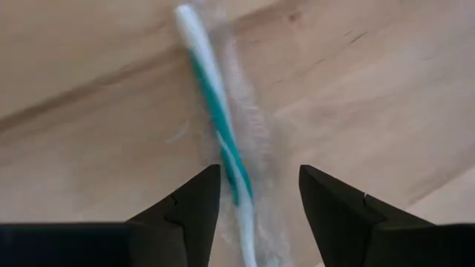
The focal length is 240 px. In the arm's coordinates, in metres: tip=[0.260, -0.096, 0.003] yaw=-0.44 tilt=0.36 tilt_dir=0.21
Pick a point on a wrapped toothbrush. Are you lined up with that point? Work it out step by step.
Wrapped toothbrush: pixel (220, 133)
Where the gripper would land: (251, 169)
Error right in the picture ≈ -0.017 m
Error up in the picture ≈ 0.020 m
Picture right, in the arm's axes = (cos(yaw), sin(yaw)) = (cos(-0.44), sin(-0.44)) = (0.905, -0.426)
Picture up, in the arm's axes = (-sin(yaw), cos(yaw)) = (0.426, 0.905)
Move = error right * picture right + error up * picture up = -0.017 * (0.905, -0.426) + 0.020 * (0.426, 0.905) = (-0.007, 0.025) m
Target = tip + move = (0.260, -0.096) + (-0.007, 0.025) = (0.253, -0.071) m
Length of the move = sqrt((-0.007)^2 + 0.025^2) = 0.026 m
Lined up (within 0.02 m)? 0.026 >= 0.02, so no
